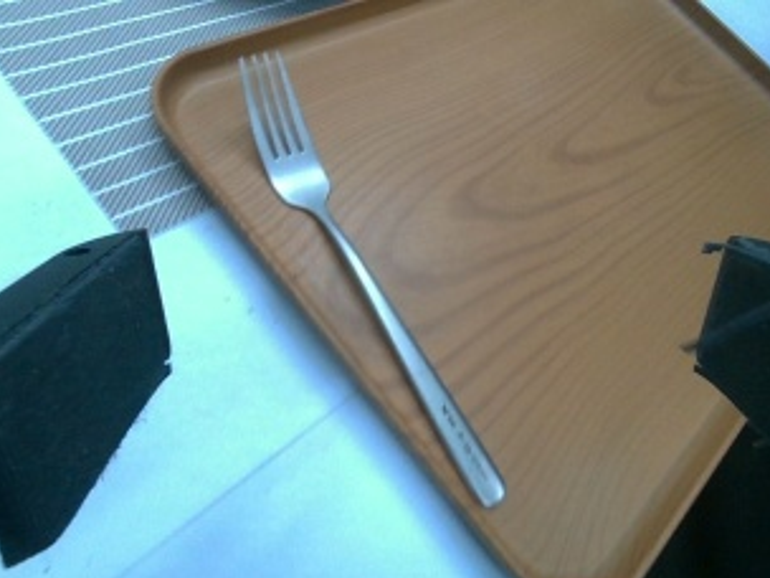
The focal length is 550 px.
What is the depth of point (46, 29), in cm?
22.6
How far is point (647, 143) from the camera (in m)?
0.312
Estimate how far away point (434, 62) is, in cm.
28.4
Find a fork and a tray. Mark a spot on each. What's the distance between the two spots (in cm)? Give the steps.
Fork: at (295, 173), depth ≈ 22.6 cm
Tray: at (561, 138), depth ≈ 29.0 cm
Gap in the image plane ≈ 13.3 cm
Depth gap = 29.0 - 22.6 = 6.4 cm
Total distance = √(gap in the image plane² + depth gap²) = √(13.3² + 6.4²) = 14.8 cm
